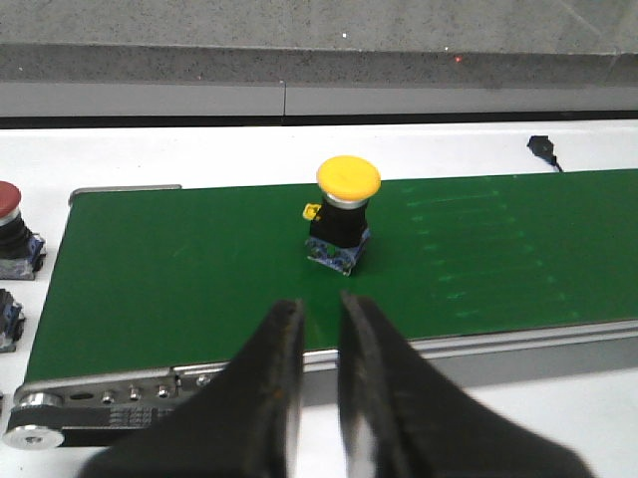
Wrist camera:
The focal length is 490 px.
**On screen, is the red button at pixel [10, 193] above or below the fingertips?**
above

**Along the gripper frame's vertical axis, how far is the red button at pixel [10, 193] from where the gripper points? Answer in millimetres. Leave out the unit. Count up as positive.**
-34

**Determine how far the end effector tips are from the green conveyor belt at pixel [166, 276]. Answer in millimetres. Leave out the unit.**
225

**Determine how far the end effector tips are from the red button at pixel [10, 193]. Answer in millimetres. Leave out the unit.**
323

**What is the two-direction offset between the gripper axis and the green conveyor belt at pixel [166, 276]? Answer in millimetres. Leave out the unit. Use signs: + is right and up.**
[-96, -75]

